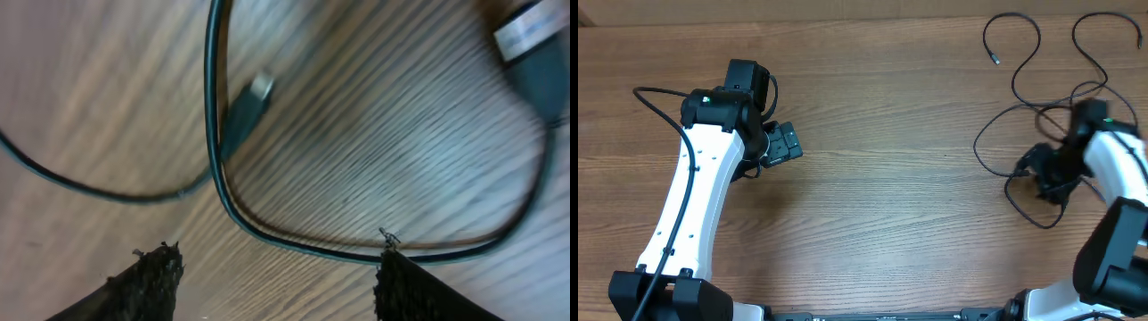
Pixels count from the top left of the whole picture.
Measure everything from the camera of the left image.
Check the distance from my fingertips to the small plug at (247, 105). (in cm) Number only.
6.2

